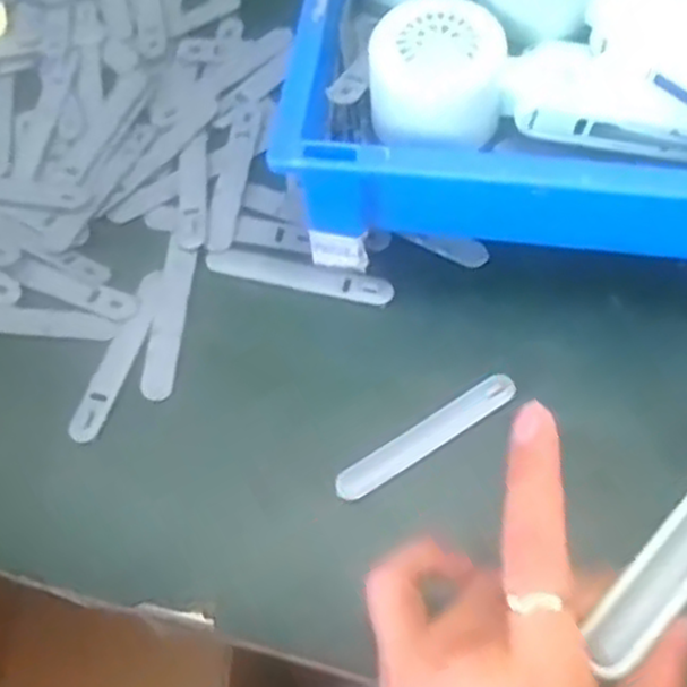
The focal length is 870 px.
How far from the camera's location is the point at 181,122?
47.4 cm

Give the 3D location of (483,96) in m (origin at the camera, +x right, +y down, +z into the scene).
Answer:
(0.059, -0.104, 0.373)

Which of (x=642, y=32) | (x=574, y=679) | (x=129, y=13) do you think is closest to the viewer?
(x=574, y=679)

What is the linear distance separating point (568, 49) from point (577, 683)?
0.838 ft

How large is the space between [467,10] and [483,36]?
0.015 metres

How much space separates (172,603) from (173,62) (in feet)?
0.971

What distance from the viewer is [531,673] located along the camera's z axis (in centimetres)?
26.2

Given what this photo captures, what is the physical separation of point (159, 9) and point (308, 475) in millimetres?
295

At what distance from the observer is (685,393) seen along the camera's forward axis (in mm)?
405

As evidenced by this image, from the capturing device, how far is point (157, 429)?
0.397 m

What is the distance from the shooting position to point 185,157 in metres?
0.464

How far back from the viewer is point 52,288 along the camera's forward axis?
0.430m

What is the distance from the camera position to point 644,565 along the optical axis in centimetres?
32.3

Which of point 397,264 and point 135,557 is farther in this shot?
point 397,264

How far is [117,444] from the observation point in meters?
0.395

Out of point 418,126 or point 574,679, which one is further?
point 418,126

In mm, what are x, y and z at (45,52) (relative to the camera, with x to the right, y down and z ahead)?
(-166, -161, 495)

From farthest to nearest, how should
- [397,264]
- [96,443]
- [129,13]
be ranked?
1. [129,13]
2. [397,264]
3. [96,443]

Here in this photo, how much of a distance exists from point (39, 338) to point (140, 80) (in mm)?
161

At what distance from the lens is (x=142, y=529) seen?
0.376 meters

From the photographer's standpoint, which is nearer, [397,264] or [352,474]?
[352,474]

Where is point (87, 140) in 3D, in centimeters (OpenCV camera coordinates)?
(-13.5, -10.7, 46.8)

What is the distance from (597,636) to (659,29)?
239mm
